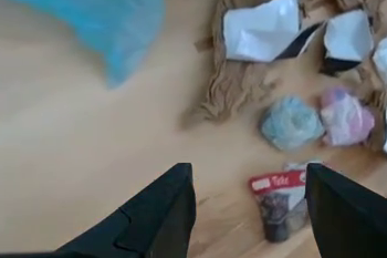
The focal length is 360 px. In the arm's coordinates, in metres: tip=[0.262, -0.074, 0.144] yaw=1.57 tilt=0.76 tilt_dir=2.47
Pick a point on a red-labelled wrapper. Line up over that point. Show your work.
Red-labelled wrapper: at (281, 196)
Spot straight below the gripper: (118, 190)
Offset right in the image ≈ 0.124 m
Offset up in the image ≈ -0.004 m
Image right, in the arm's axes = (cos(yaw), sin(yaw)) = (cos(1.57), sin(1.57)) = (0.001, 1.000)
Image up, in the arm's axes = (-sin(yaw), cos(yaw)) = (-1.000, 0.001)
Move = offset right × image right + offset up × image up = 0.124 × (0.001, 1.000) + (-0.004) × (-1.000, 0.001) = (0.004, 0.124) m
New position = tip + move = (0.262, -0.074) + (0.004, 0.124) = (0.266, 0.050) m
Distance to move = √(0.004² + 0.124²) = 0.124 m
Lined up before the move (within 0.02 m)? 0.124 ≥ 0.02, so no
